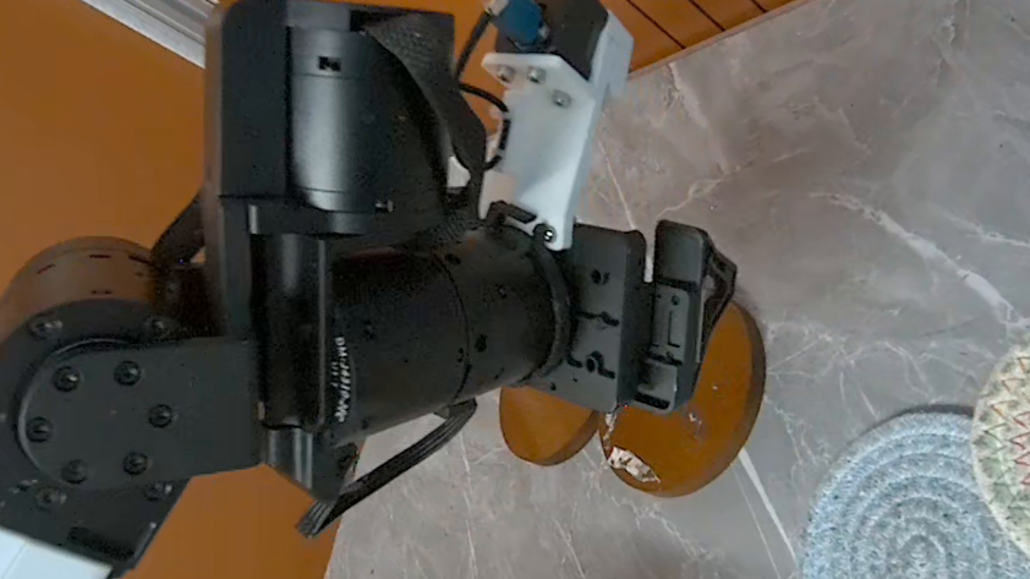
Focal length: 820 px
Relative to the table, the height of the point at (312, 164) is 26 centimeters.
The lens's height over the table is 32 centimeters.
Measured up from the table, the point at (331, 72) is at 26 centimeters.
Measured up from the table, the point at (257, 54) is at 28 centimeters.
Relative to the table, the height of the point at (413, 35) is 25 centimeters.
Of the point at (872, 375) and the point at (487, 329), the point at (487, 329) is higher.
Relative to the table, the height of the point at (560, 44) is 18 centimeters.
